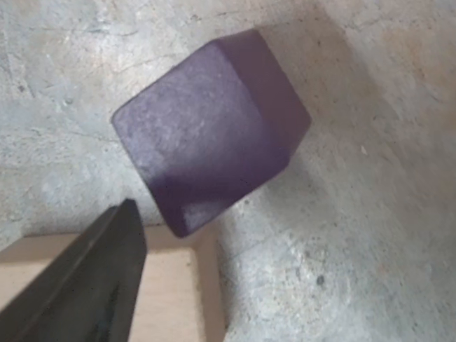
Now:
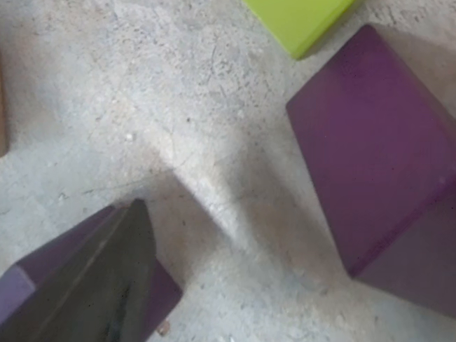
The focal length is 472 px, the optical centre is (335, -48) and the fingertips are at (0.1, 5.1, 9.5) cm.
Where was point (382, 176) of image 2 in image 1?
out of view
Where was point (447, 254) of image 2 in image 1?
out of view
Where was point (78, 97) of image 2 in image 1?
out of view
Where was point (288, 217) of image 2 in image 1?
[423, 38]
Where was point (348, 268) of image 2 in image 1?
out of view
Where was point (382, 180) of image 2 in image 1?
out of view
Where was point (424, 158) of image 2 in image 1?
out of view
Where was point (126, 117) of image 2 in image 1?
out of view
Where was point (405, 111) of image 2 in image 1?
out of view
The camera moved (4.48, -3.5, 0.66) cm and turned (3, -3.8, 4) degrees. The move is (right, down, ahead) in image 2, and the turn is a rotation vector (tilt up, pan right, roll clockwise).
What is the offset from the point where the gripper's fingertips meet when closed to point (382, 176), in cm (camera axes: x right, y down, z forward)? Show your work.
Match in image 1: out of view, so can't triangulate
Depth ≈ 8.8 cm
Right of the camera ≈ 0.9 cm
Down from the camera ≈ 3.9 cm
From the fingertips = (right, down, depth) − fingertips = (0.9, 3.9, 8.8) − (0.1, 5.1, 9.5) = (0.8, -1.2, -0.7) cm
Would closing now pinch that exact spot? maybe
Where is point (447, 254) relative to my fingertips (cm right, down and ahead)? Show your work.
Match in image 1: out of view, so can't triangulate
Depth ≈ 9.1 cm
Right of the camera ≈ 2.2 cm
Down from the camera ≈ 5.4 cm
From the fingertips = (right, down, depth) − fingertips = (2.2, 5.4, 9.1) − (0.1, 5.1, 9.5) = (2.1, 0.3, -0.4) cm
Would closing now pinch that exact spot? maybe
